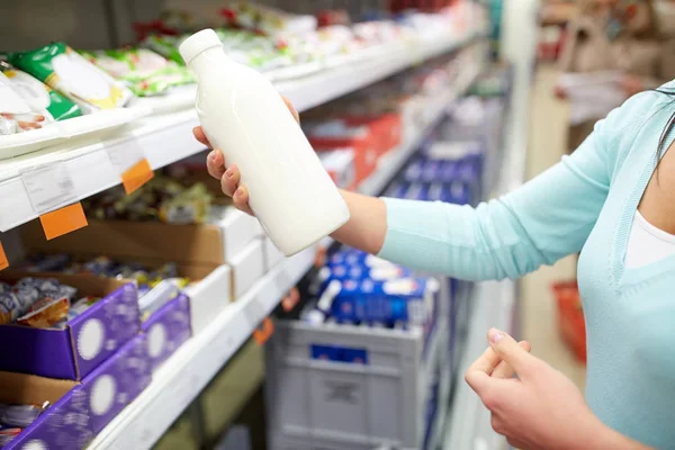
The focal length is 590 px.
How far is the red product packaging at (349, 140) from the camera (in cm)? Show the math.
Opposite edges: (309, 126), (369, 175)
True size: about 27.4 cm
Apparent size = sqrt((369 - 309)^2 + (175 - 126)^2) = 77 px
Depth = focal length * true size / apparent size = 590 * 27.4 / 77 = 209.9 cm
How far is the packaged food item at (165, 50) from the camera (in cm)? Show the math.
Opposite edges: (140, 43), (184, 64)
True size: about 11.3 cm
Apparent size = sqrt((184 - 140)^2 + (64 - 43)^2) = 49 px
Depth = focal length * true size / apparent size = 590 * 11.3 / 49 = 136.1 cm
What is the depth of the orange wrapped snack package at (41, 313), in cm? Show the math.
Opposite edges: (23, 325), (67, 296)
True size: about 7.9 cm
Apparent size = sqrt((67 - 23)^2 + (325 - 296)^2) = 53 px
Depth = focal length * true size / apparent size = 590 * 7.9 / 53 = 87.9 cm
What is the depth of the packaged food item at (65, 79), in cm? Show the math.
Opposite edges: (26, 51), (123, 107)
True size: about 18.2 cm
Apparent size = sqrt((123 - 26)^2 + (107 - 51)^2) = 112 px
Depth = focal length * true size / apparent size = 590 * 18.2 / 112 = 95.9 cm
